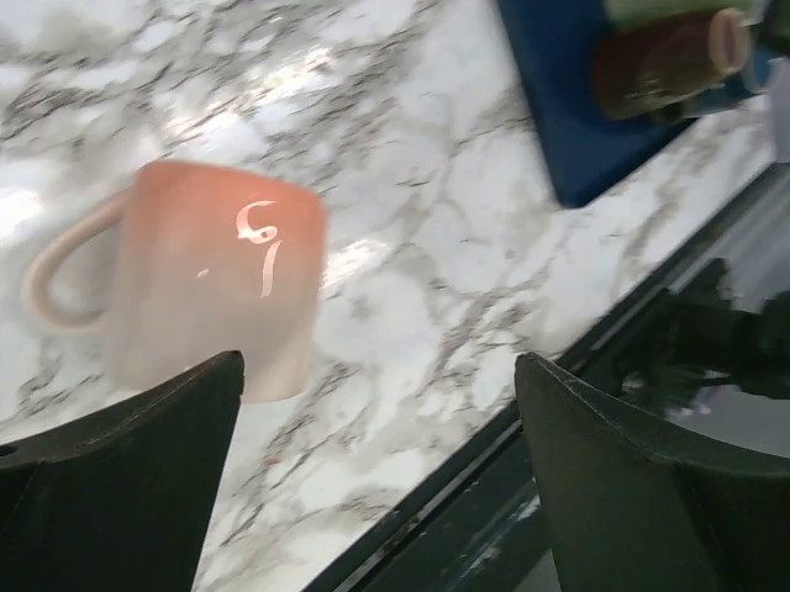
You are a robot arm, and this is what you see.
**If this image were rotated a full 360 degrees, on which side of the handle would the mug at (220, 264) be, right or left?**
right

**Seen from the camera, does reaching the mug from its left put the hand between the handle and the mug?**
yes

